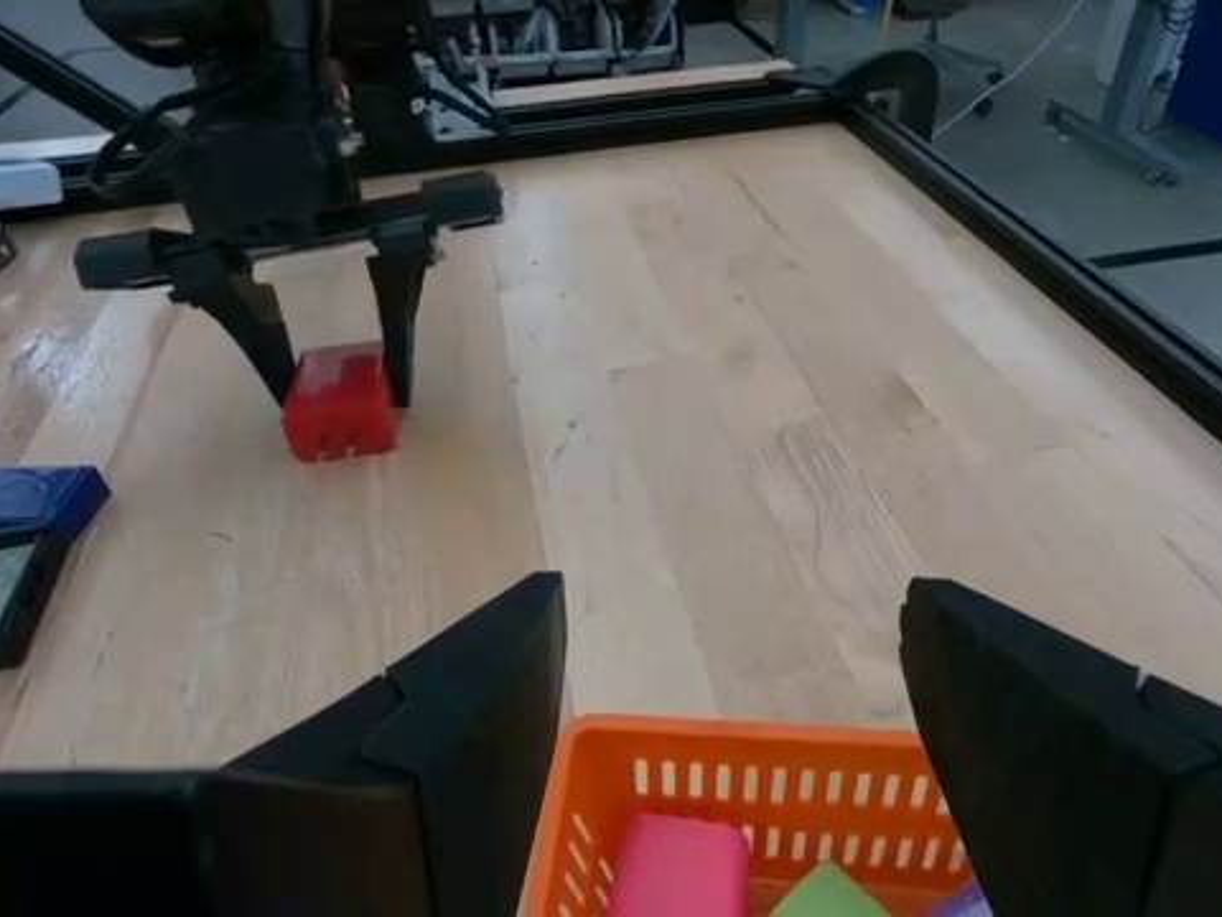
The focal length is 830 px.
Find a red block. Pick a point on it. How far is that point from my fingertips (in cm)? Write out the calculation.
Where the fingertips would meet: at (731, 604), depth ≈ 10.9 cm
Red block: at (337, 406), depth ≈ 36.5 cm
Forward = object depth − fingertip depth = 36.5 − 10.9 = 25.6 cm
Right of the fingertips ≈ -15.0 cm
Down from the fingertips ≈ -4.4 cm
Total distance = √(forward² + right² + down²) = √(25.6² + (-15.0)² + (-4.4)²) = 30.0 cm
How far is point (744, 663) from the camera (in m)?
0.285
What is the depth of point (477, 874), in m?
0.071
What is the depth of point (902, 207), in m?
0.555
